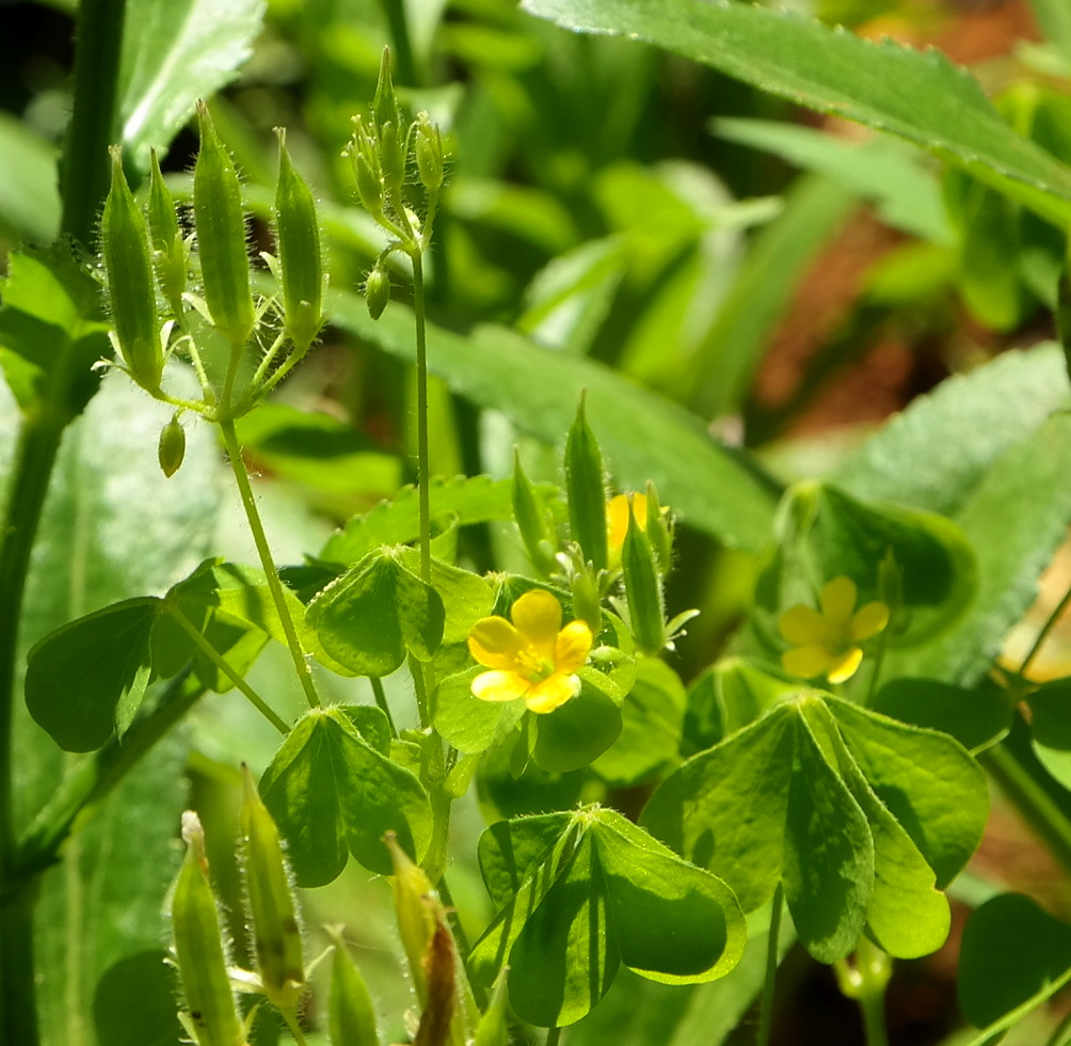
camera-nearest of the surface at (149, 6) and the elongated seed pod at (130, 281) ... the elongated seed pod at (130, 281)
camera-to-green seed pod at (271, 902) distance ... 12 centimetres
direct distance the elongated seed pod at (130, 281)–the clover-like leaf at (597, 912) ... 5 centimetres
